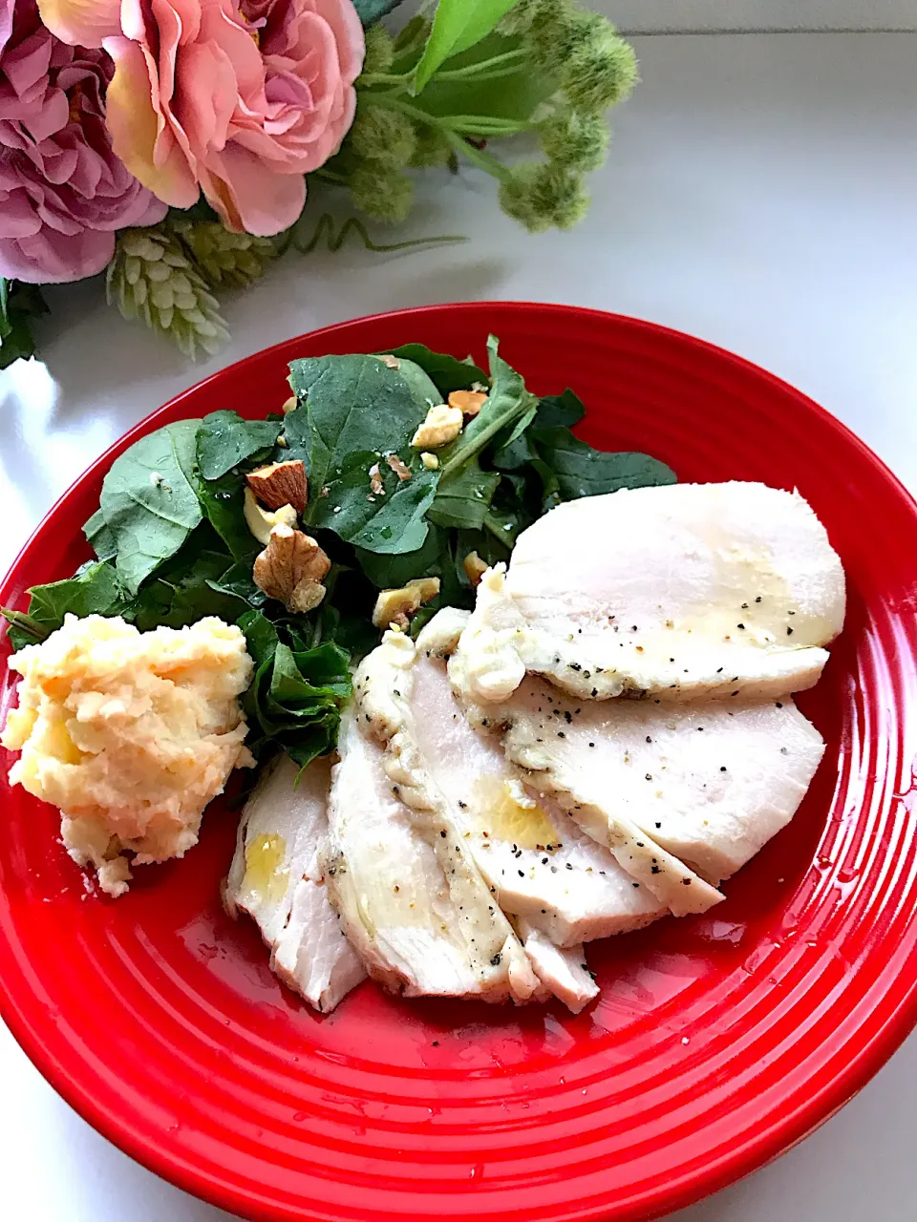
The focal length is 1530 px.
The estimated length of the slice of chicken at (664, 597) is 0.096 meters.
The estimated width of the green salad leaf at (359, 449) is 0.043 meters.
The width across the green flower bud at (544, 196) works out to 0.028 meters.
